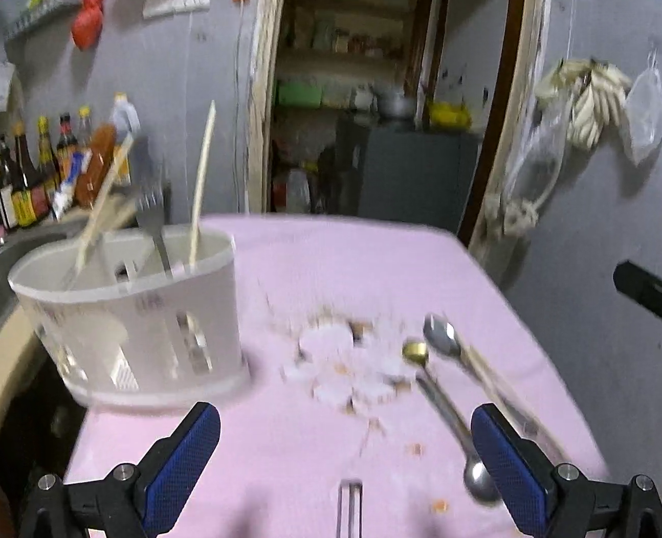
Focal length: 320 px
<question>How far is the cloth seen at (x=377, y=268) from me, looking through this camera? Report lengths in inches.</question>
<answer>Depth: 16.9 in.</answer>
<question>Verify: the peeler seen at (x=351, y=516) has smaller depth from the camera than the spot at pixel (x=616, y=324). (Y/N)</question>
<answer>Y.</answer>
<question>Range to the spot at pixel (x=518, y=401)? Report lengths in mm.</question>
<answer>It's roughly 243 mm from the lens.</answer>
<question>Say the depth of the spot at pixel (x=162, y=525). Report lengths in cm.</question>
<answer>Approximately 5.1 cm.</answer>
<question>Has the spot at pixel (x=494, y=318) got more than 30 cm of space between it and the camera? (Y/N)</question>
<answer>Y.</answer>
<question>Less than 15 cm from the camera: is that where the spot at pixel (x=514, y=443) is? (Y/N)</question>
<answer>Y.</answer>
